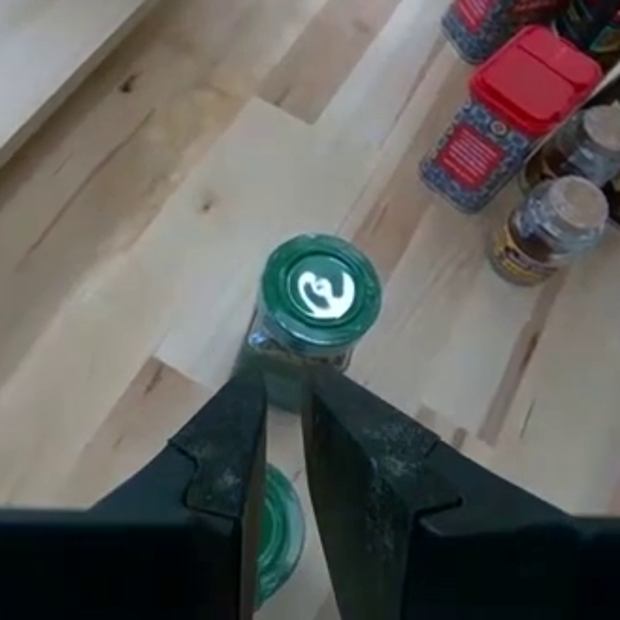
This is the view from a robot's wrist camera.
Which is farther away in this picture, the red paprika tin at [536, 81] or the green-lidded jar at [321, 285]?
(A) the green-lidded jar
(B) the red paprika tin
(B)

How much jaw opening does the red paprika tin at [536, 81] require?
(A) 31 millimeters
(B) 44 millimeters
(B)

